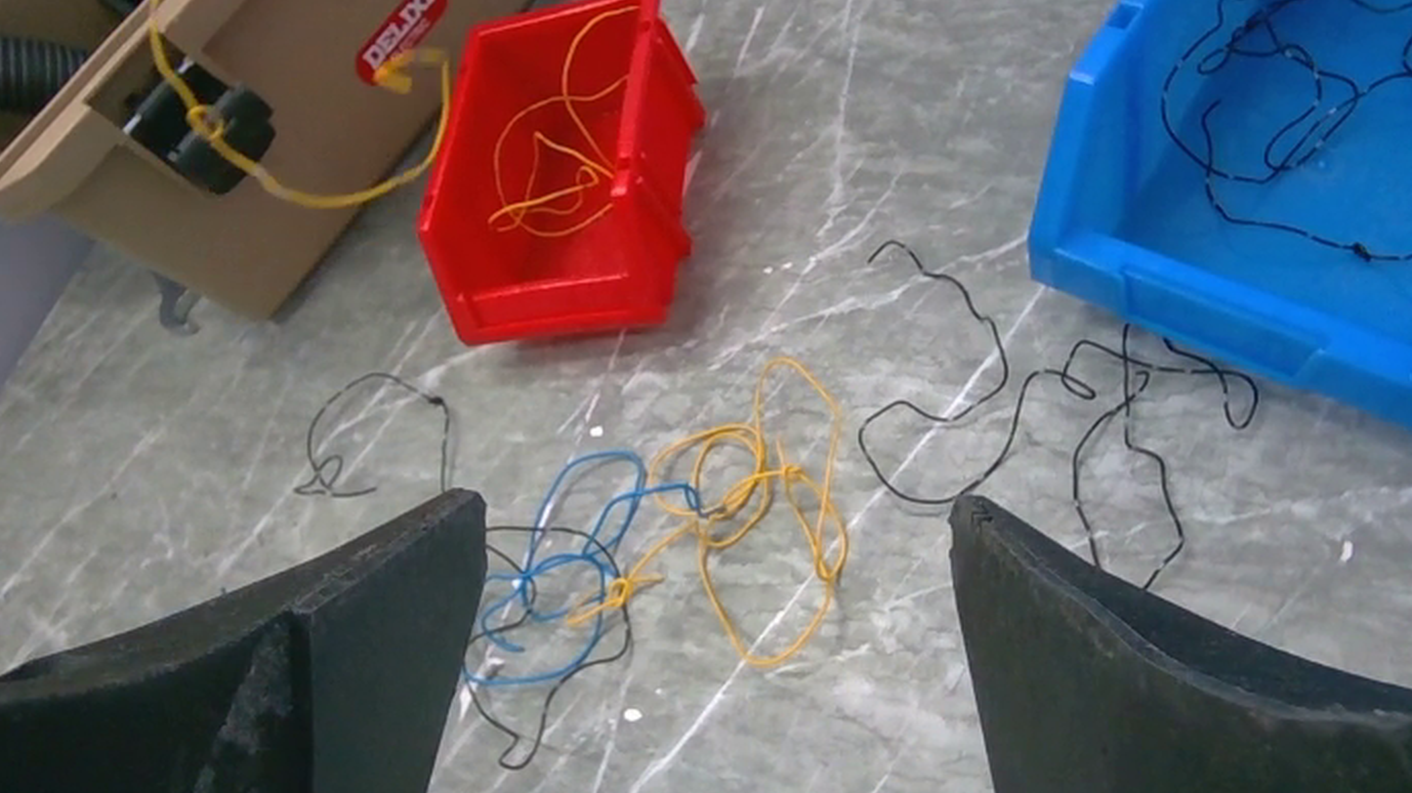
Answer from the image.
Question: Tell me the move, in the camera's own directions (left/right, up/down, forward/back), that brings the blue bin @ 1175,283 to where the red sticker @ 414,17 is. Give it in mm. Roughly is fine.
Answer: Left by 368mm, up by 195mm, forward by 218mm.

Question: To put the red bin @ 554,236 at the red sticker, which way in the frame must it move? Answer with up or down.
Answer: Up.

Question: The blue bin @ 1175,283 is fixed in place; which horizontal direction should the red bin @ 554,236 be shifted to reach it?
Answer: Right.

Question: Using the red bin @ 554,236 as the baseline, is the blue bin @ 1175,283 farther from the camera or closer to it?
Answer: Closer.

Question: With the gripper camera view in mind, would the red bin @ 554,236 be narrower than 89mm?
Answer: Nope.

